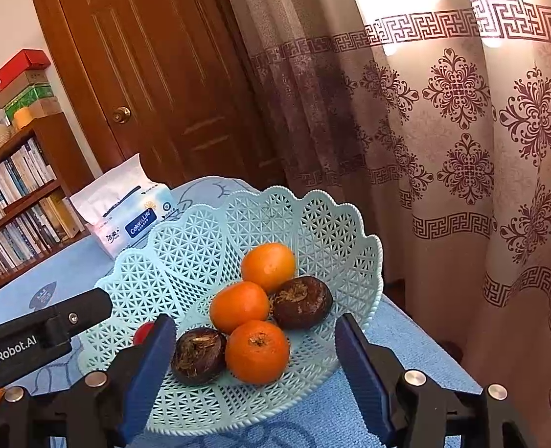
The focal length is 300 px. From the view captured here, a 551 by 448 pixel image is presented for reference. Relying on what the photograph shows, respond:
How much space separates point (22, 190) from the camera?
956 mm

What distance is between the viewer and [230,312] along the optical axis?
18.7 cm

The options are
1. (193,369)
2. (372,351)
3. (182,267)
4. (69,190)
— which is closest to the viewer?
(372,351)

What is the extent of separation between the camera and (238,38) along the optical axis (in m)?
1.057

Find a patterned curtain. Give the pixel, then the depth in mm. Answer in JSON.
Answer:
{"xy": [500, 166], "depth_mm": 307}

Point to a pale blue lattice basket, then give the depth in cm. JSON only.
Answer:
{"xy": [178, 259], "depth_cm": 26.7}

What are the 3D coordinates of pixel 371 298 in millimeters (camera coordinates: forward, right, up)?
(144, 49, -37)

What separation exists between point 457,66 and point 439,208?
0.921 feet

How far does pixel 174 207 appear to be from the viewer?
42.7 cm

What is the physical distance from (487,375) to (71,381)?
713mm

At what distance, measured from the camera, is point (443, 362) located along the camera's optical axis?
146 mm

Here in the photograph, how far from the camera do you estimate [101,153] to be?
3.755 feet

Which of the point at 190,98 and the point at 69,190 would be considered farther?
the point at 190,98

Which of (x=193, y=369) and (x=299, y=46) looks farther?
(x=299, y=46)

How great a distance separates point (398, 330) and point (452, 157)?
1.478ft

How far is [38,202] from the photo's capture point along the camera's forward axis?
0.993 meters

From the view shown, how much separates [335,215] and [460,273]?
1.798 feet

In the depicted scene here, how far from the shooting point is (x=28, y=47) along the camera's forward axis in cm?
82.6

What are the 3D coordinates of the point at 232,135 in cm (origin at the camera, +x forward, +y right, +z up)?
(122.8, -17.9, 37.4)
